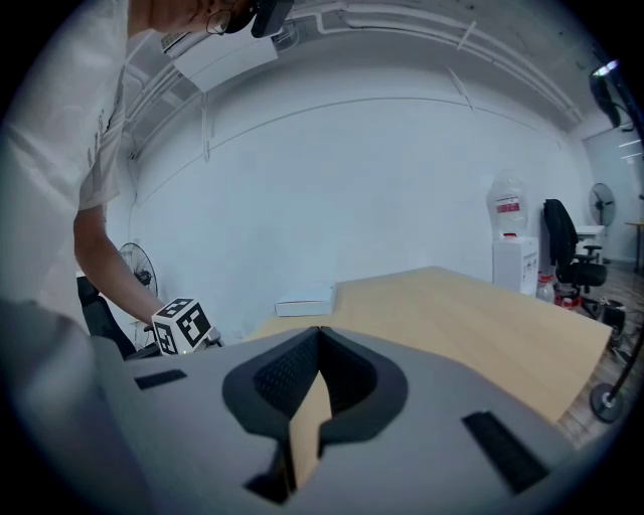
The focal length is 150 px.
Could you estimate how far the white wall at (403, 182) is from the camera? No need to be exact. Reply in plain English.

The z-distance from the camera to the white wall at (403, 182) is 94cm.

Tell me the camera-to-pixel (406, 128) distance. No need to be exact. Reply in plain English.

The z-distance from the camera to pixel (406, 128) is 89cm.

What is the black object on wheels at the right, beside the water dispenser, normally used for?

Sitting on

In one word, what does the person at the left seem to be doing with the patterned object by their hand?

Holding

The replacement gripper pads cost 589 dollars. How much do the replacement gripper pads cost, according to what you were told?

589 dollars

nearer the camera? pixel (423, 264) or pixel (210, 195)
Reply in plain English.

Between pixel (423, 264) and pixel (210, 195), the one that comes first in depth is pixel (423, 264).

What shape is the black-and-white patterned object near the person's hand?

It is shaped like a cube.

